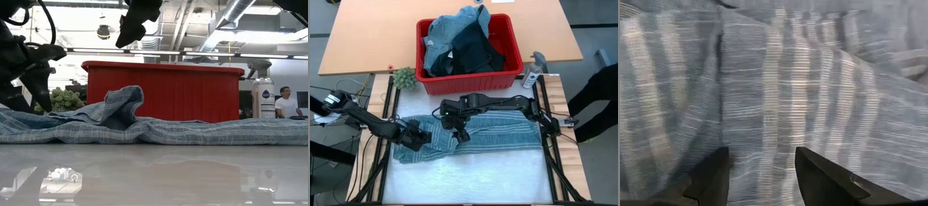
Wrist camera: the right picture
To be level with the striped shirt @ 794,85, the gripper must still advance 2.0 centimetres.
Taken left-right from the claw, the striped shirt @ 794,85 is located 1.8 centimetres right.
